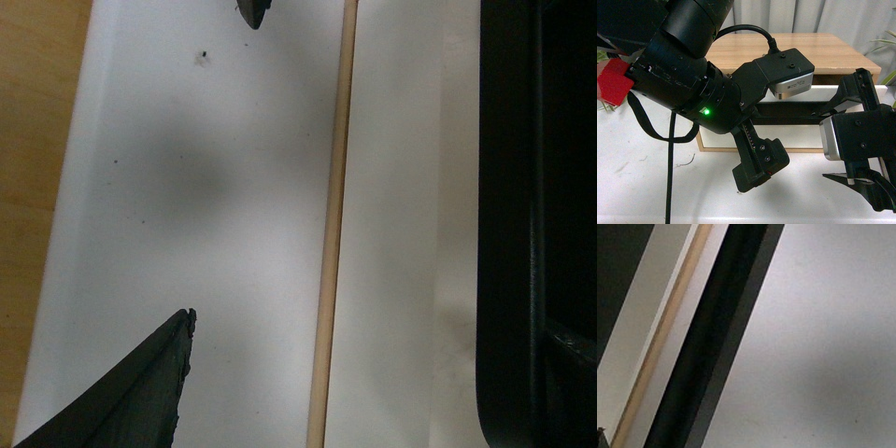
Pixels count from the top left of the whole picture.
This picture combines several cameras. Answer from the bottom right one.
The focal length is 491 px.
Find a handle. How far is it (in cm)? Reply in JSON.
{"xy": [731, 304], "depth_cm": 9.3}
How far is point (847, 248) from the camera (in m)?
0.262
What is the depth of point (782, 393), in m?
0.256
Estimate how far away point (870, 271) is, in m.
0.258
